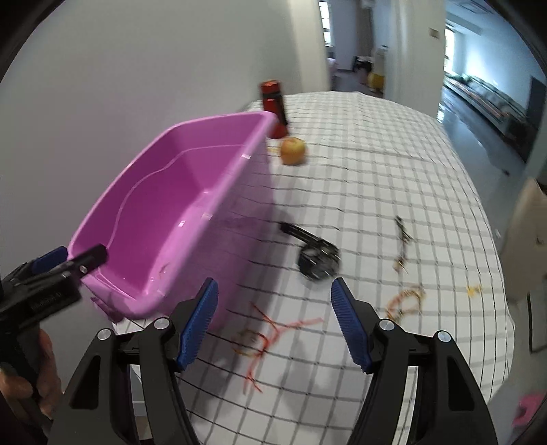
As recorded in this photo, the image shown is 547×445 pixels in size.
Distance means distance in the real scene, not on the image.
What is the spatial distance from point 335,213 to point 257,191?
0.543 ft

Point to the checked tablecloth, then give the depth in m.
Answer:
(392, 164), 0.468 m

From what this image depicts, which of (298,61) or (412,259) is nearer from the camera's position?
(412,259)

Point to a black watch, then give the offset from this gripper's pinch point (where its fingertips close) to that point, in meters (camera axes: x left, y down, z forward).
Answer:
(316, 258), offset (-0.058, -0.001, 0.166)

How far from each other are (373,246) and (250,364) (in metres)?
0.280

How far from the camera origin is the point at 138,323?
1.038 ft

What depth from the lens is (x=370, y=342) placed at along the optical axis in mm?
68

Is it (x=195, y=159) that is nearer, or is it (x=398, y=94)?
(x=195, y=159)

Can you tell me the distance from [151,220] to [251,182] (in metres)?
0.237

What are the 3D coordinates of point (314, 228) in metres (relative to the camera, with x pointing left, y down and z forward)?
(-0.075, -0.010, 0.386)

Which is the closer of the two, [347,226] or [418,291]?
[418,291]

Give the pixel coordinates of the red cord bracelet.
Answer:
(269,337)

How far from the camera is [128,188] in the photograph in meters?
0.310

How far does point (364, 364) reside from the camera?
0.063 metres

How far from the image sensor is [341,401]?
20.7cm

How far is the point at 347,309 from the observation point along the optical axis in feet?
0.302

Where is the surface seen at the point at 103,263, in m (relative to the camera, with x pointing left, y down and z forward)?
(0.150, 0.026, 0.137)

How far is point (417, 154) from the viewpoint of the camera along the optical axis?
1.584 ft

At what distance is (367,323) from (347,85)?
14.655ft

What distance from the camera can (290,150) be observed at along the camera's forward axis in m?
0.475
